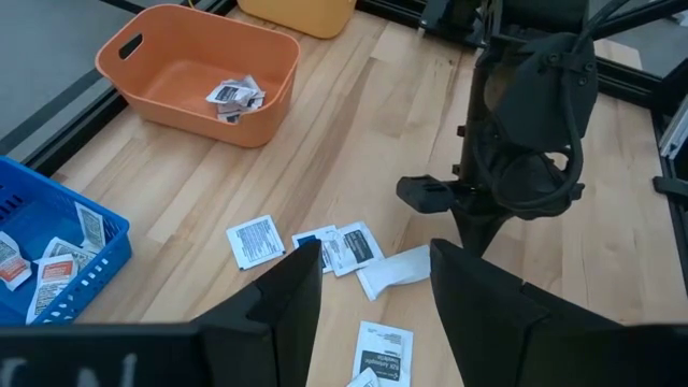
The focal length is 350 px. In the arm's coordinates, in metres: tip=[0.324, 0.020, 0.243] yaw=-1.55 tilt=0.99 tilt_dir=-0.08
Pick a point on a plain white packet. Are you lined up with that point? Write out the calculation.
Plain white packet: pixel (402, 269)
Where the gripper would land, going straight down: (317, 382)
Offset right in the picture ≈ 0.084 m
Offset up in the picture ≈ 0.108 m
Picture right, in the arm's axes = (cos(yaw), sin(yaw)) = (cos(-1.55), sin(-1.55)) = (0.021, -1.000)
Picture up, in the arm's axes = (-sin(yaw), cos(yaw)) = (1.000, 0.021)
Move = offset right × picture right + offset up × picture up = 0.084 × (0.021, -1.000) + 0.108 × (1.000, 0.021) = (0.110, -0.082) m
Target = tip + move = (0.324, 0.020) + (0.110, -0.082) = (0.434, -0.062) m
Length of the move = √(0.110² + (-0.082)²) = 0.137 m
Lined up (within 0.02 m)? 0.137 ≥ 0.02, so no
